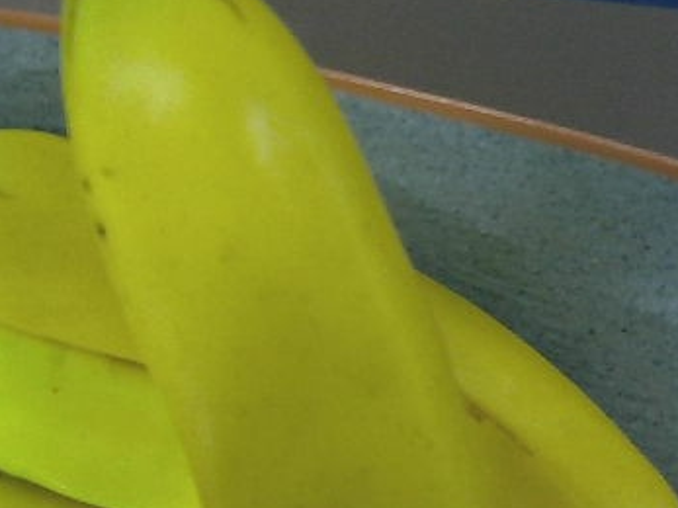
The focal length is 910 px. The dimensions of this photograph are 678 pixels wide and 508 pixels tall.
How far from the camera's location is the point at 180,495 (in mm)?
191

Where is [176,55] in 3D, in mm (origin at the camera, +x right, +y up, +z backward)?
(-24, 29, -130)

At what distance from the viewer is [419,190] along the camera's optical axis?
0.209 m

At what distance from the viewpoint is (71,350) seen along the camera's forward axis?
181mm

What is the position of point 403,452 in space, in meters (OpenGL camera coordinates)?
(0.009, -0.028, -0.130)

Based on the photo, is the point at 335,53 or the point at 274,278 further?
the point at 335,53

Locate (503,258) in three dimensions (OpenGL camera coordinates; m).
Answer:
(0.038, -0.001, -0.213)

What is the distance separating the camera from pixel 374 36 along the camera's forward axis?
25.1 centimetres

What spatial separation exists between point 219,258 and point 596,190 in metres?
0.115

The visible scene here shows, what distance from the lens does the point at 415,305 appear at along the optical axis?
5.33 inches

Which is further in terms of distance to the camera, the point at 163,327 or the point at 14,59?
the point at 14,59

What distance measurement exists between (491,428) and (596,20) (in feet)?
0.437

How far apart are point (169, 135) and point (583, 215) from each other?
0.118m

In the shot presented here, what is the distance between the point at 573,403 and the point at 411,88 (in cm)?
10.1

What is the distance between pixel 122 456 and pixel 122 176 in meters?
0.077

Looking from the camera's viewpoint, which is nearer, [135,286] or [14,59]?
[135,286]

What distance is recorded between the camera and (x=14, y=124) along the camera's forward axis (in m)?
0.189

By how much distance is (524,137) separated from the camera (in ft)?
0.675

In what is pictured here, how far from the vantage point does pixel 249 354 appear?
5.07 inches

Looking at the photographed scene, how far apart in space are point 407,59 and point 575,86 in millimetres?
50

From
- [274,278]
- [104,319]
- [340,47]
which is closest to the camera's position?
[274,278]

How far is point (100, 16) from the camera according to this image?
5.27 inches

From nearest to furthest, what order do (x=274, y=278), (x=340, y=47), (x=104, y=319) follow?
(x=274, y=278) → (x=104, y=319) → (x=340, y=47)
